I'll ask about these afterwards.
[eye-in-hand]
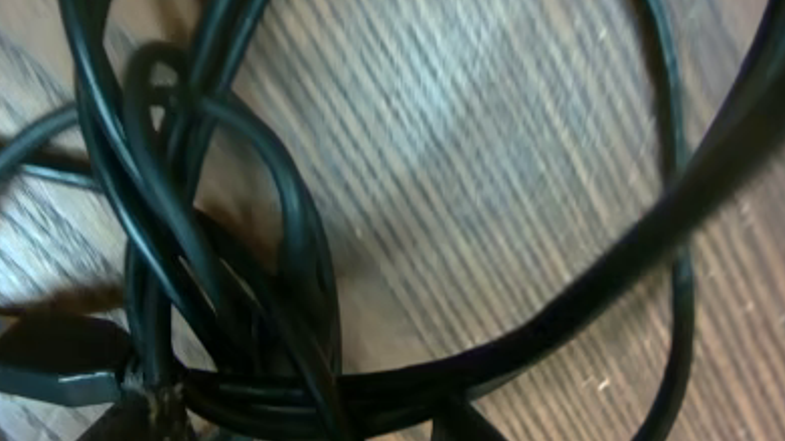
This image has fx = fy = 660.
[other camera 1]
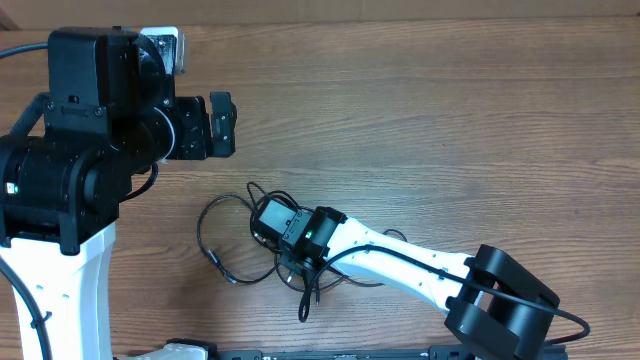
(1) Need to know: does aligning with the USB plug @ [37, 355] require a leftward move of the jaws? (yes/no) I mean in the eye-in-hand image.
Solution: Yes
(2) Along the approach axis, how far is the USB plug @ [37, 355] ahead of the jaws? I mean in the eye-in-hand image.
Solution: 3 cm
